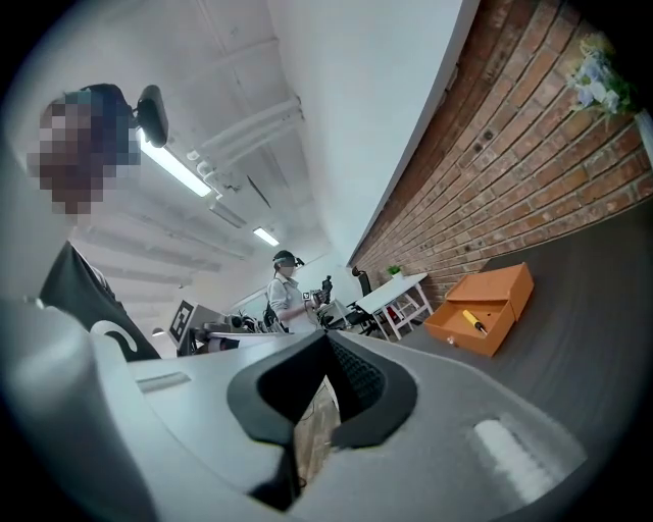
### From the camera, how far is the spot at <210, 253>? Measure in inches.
approx. 145.0 in

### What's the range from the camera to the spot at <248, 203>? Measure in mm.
approx. 2221 mm

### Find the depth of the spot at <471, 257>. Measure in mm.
approx. 672 mm

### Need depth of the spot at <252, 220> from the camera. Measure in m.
approx. 2.713 m

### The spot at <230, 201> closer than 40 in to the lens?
no

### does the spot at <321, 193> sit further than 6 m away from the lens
no

